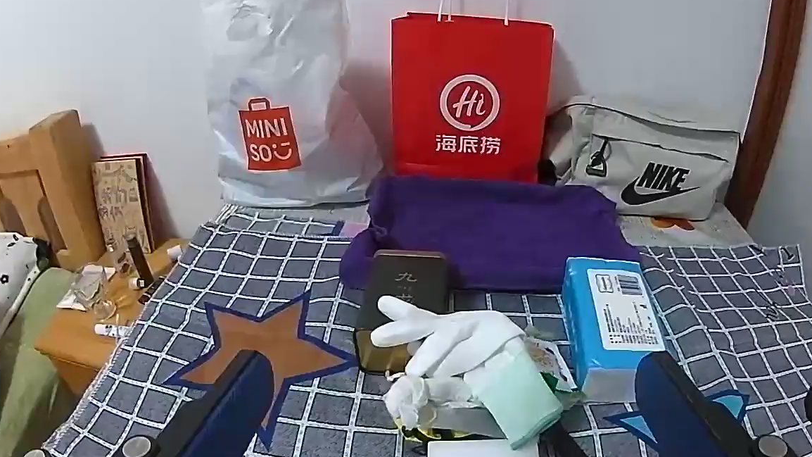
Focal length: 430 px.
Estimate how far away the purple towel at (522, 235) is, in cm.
57.5
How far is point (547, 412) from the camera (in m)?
0.289
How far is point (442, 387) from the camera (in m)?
0.320
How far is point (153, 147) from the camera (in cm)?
73.2
